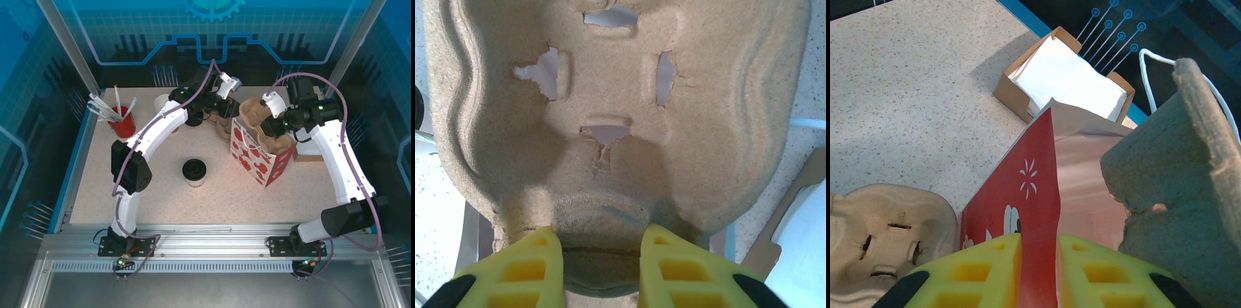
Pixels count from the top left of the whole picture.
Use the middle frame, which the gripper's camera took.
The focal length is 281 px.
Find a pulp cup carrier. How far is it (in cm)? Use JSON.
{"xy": [611, 72], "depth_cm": 11.7}
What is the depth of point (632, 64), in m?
0.116
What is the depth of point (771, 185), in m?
0.358
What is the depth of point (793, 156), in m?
0.362
